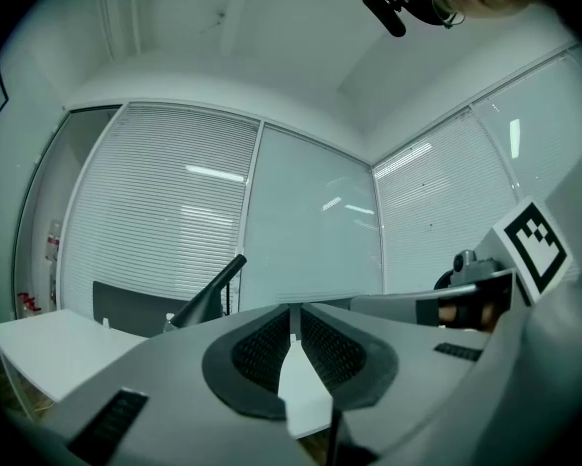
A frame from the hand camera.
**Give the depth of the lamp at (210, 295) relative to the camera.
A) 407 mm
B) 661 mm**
A

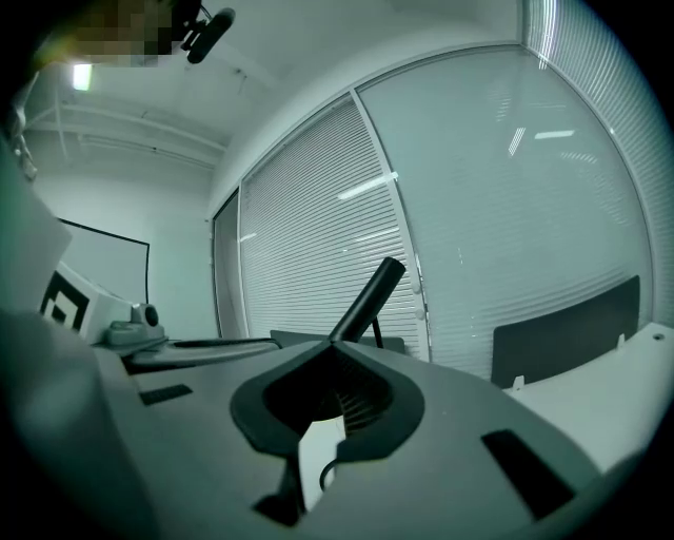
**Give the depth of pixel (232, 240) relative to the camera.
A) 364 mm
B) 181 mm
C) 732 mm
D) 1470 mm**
D

